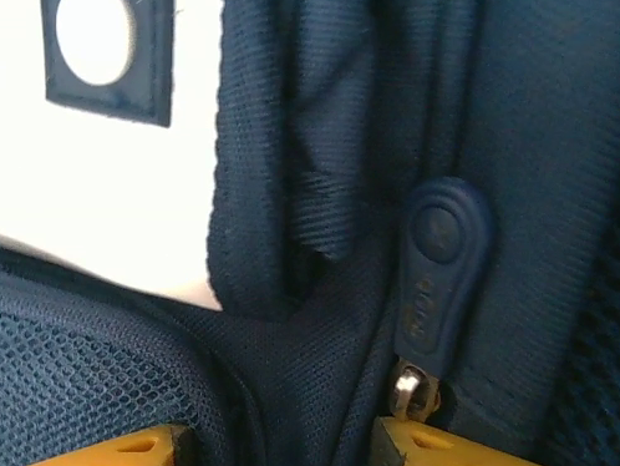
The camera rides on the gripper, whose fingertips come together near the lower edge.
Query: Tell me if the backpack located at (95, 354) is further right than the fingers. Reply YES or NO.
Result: NO
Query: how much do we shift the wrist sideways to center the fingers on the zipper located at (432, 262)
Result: That's 0.8 in right.
